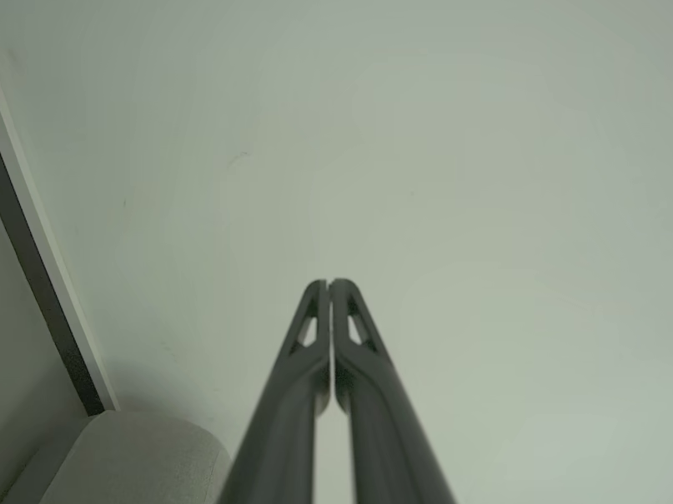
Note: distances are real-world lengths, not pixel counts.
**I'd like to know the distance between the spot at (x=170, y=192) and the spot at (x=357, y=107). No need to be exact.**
29 centimetres

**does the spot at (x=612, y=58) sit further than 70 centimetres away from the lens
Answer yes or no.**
No

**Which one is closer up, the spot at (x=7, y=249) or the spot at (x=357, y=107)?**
The spot at (x=357, y=107)

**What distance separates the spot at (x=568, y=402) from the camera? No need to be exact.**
79 centimetres

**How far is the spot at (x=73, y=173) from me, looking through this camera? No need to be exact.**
57 centimetres

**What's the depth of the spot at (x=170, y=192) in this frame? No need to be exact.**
58 centimetres

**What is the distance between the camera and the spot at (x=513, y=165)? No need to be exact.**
56 centimetres

